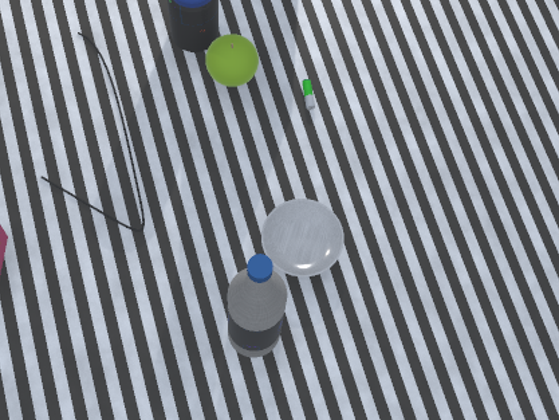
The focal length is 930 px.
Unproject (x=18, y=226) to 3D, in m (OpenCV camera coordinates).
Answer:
(-0.387, 0.023, 1.406)

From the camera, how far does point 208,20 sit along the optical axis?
1.453 meters

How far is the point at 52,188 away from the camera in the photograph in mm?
1430

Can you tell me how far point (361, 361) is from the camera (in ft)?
4.441

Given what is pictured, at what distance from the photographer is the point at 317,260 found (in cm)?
140.1

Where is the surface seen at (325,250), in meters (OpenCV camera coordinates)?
(0.069, 0.061, 1.408)

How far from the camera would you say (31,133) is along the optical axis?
1.462 meters

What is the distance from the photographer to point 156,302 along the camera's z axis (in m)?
1.372

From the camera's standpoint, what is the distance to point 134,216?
1420 millimetres

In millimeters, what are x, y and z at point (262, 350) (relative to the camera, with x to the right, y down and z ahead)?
(-24, 197, 1318)

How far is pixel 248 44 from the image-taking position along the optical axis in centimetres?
146.0

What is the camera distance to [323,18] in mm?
1568
